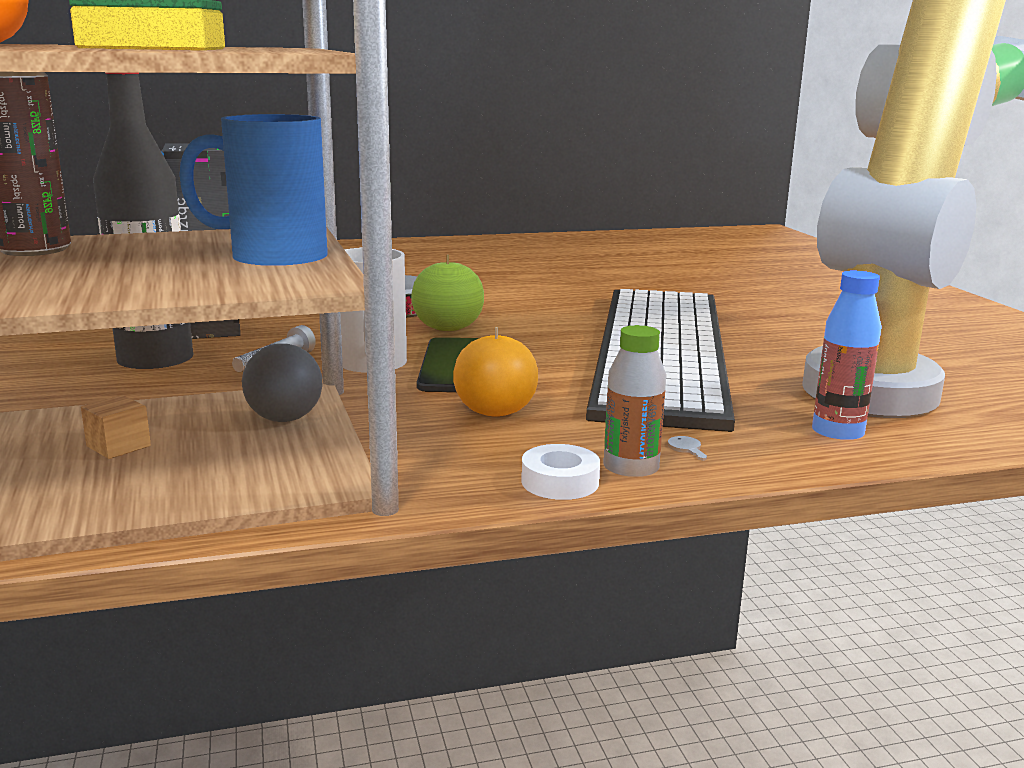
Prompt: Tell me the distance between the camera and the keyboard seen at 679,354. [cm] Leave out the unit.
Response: 99.8

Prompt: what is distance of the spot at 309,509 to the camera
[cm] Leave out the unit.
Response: 67.2

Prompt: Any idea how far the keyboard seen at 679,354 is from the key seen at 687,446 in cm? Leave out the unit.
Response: 21.7

